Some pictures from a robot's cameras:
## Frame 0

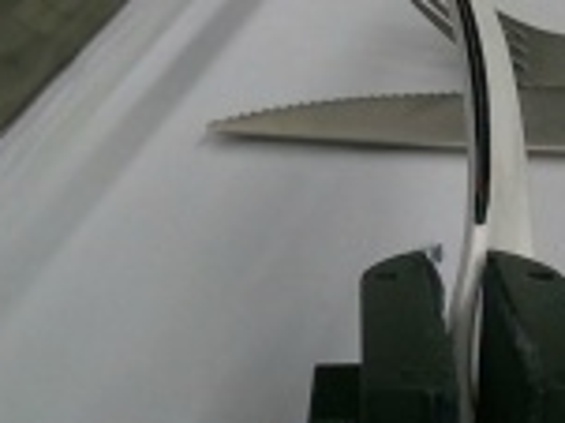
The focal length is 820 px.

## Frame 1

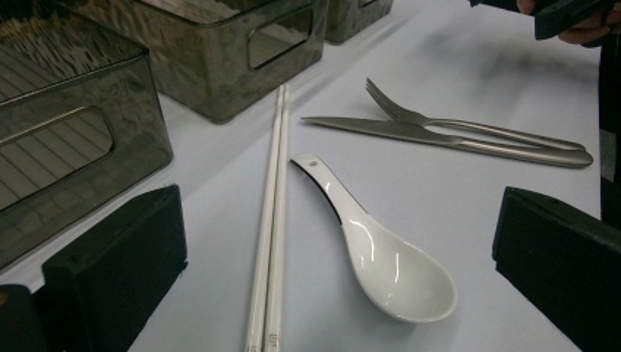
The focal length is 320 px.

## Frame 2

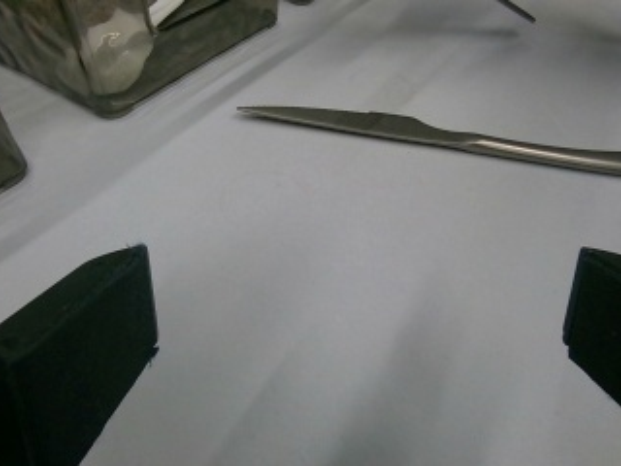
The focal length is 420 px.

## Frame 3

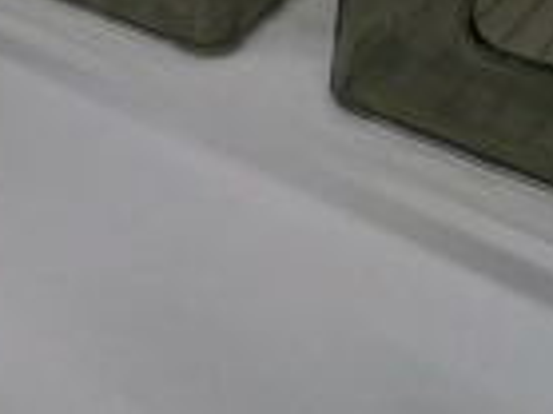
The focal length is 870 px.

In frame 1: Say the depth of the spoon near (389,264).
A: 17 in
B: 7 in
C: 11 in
B
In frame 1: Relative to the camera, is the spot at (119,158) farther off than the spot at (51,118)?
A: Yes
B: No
A
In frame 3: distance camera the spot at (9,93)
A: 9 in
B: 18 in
A
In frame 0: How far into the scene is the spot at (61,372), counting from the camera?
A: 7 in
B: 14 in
A
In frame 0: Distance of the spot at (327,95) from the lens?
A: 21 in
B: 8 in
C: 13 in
B
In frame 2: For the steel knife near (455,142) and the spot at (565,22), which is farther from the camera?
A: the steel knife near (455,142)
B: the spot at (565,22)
B
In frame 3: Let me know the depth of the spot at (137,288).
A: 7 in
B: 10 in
A
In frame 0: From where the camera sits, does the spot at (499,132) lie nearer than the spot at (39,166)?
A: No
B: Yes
B
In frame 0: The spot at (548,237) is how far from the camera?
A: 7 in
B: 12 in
A
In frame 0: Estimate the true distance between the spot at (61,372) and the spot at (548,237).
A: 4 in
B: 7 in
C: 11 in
A
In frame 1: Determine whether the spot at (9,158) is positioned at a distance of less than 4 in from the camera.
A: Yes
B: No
B
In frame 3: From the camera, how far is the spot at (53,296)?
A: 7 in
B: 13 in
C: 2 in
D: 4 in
A
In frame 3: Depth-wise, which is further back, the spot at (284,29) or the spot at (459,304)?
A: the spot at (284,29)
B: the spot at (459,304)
A
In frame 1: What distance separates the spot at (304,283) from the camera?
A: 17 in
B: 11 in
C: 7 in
C
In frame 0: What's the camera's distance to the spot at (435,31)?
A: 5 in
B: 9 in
B
